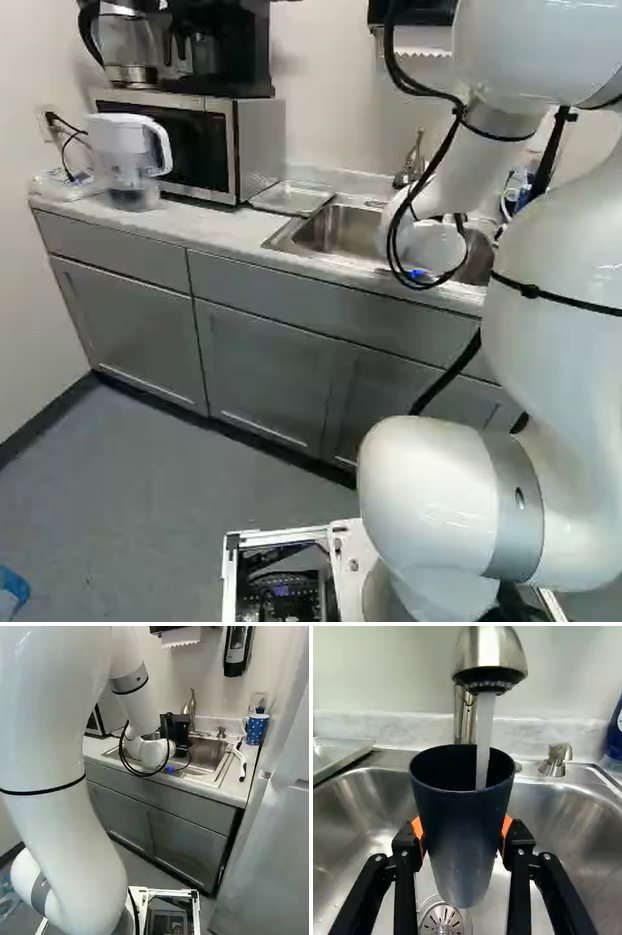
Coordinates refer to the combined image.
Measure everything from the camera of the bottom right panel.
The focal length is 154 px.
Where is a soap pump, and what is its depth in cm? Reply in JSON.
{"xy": [553, 761], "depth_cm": 31.9}
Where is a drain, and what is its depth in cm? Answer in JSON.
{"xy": [442, 921], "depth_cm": 30.2}
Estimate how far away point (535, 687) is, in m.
0.349
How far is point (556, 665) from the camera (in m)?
0.321
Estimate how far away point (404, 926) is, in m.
0.079
